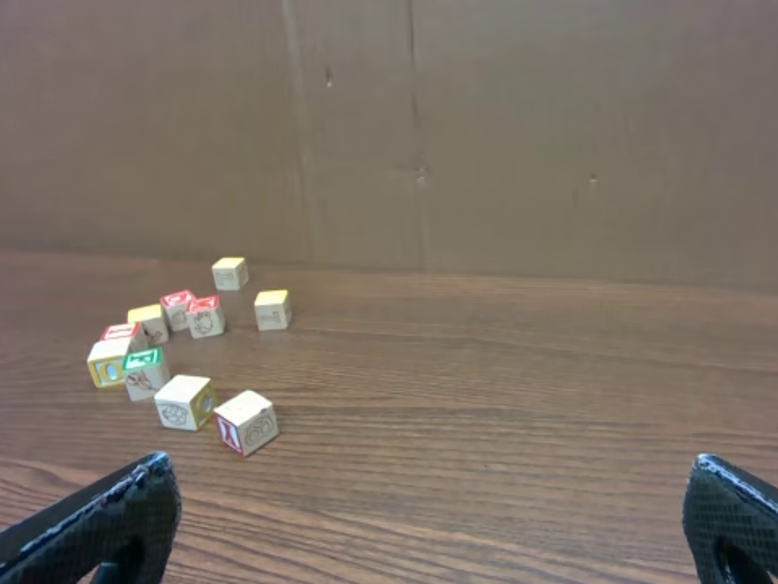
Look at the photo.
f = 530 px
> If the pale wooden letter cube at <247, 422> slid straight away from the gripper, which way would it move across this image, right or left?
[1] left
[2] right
[1]
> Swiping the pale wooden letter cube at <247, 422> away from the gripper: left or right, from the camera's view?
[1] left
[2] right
[1]
